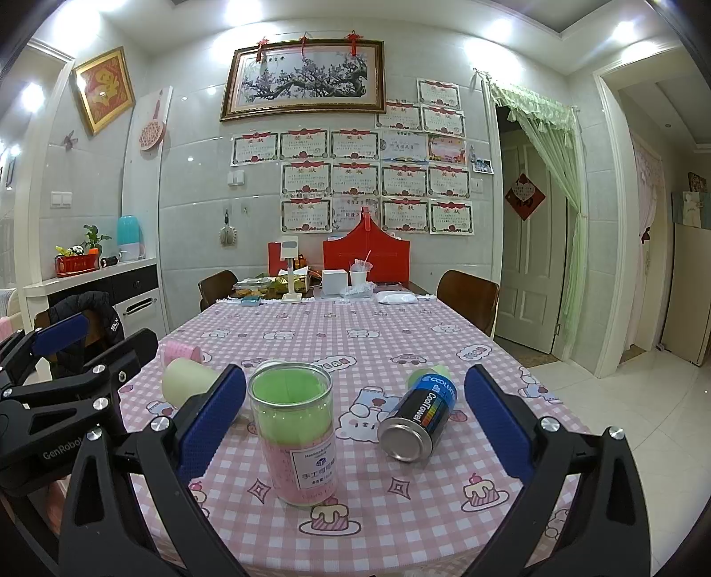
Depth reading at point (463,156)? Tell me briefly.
The camera sees point (463,156) at a depth of 1.41 metres.
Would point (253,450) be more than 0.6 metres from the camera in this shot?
No
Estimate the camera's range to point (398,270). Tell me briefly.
Point (398,270) sits 1.32 metres from the camera.
